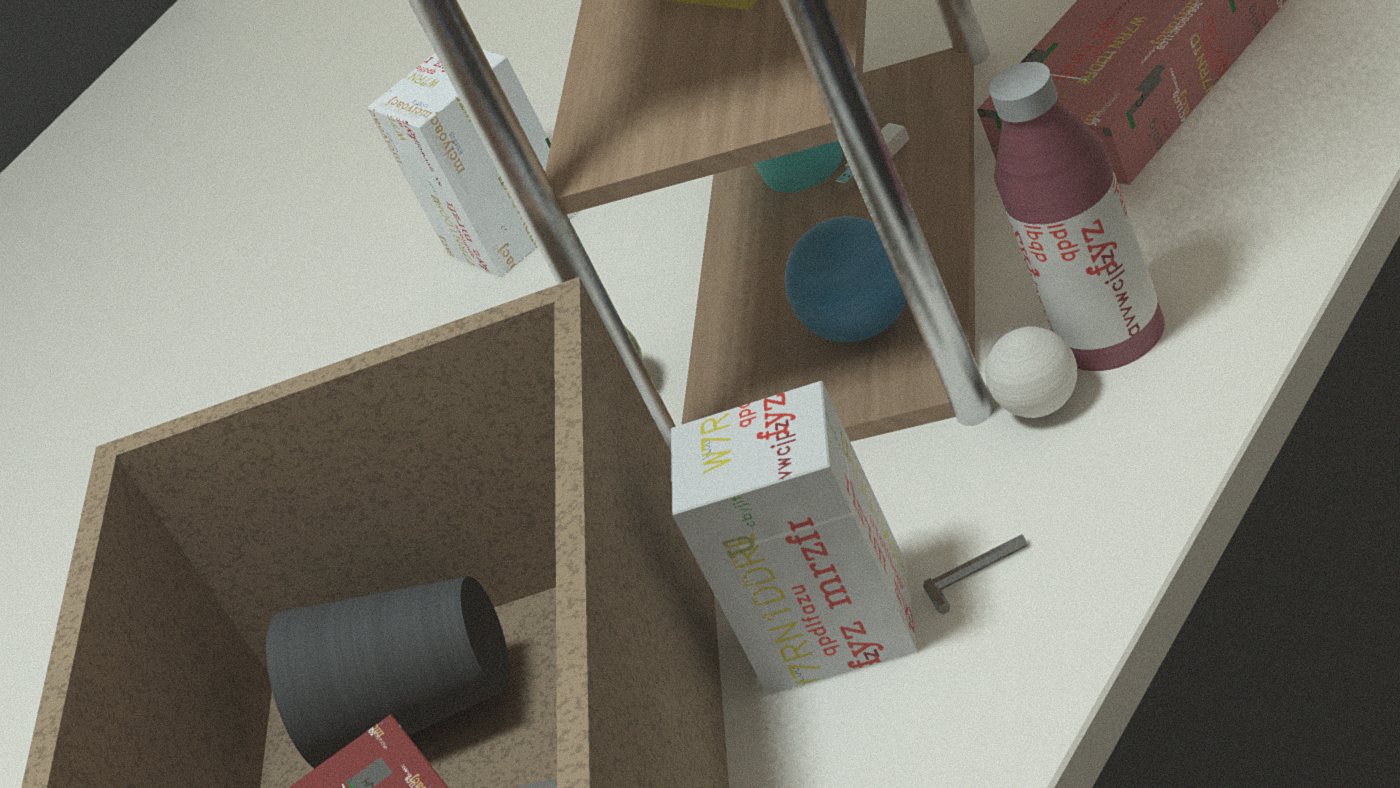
camera range to the hex key at <968, 570> - 1.21 m
camera-nearest of the surface at <330, 258> and the ball at <843, 281> - The ball at <843, 281>
Euclidean the ball at <843, 281>–the bottle at <1072, 224> - 0.14 m
closer to camera (the surface at <596, 594> vs the bottle at <1072, 224>) - The surface at <596, 594>
the cup at <383, 662> camera depth - 1.22 m
depth of the surface at <754, 119> - 1.22 m
